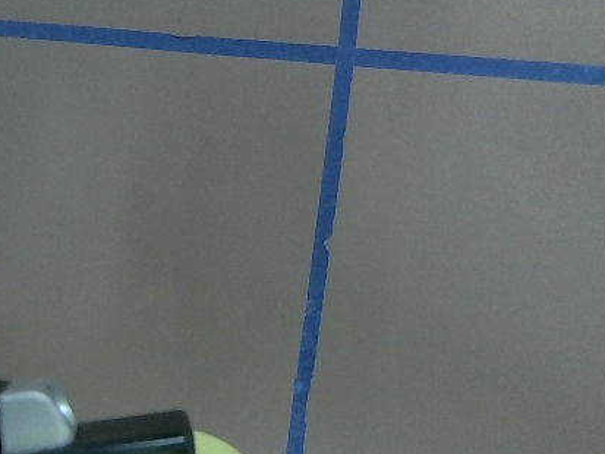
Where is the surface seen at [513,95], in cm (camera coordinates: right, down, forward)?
(11.0, -6.9, 35.7)

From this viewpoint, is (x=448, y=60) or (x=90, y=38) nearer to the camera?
(x=448, y=60)

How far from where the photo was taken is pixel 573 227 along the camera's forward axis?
0.357 meters

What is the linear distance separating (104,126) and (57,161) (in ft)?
0.119

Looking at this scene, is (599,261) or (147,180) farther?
(147,180)

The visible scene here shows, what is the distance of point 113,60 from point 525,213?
0.245 m

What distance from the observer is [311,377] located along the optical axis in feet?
1.244

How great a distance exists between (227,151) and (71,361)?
0.157 meters

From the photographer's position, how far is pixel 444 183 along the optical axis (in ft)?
1.196

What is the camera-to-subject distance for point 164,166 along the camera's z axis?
0.385m

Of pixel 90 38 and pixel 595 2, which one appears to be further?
pixel 90 38

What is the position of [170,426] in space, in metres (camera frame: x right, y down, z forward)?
(-0.029, 0.044, 0.148)

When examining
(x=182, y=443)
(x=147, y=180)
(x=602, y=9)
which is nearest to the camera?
(x=182, y=443)

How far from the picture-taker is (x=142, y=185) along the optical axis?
38.8 cm

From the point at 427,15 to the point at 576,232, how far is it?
0.451ft

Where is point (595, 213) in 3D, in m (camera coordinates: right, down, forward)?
(0.150, -0.007, 0.355)

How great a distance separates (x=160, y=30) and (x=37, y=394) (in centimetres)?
28.9

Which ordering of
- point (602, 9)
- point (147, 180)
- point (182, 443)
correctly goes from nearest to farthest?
point (182, 443), point (602, 9), point (147, 180)

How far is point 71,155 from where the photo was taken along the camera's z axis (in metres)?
0.393

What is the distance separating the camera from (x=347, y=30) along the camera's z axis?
367mm

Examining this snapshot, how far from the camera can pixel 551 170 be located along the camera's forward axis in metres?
0.357

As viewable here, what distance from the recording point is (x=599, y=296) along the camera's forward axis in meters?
0.357

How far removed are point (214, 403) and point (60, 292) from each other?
4.44 inches
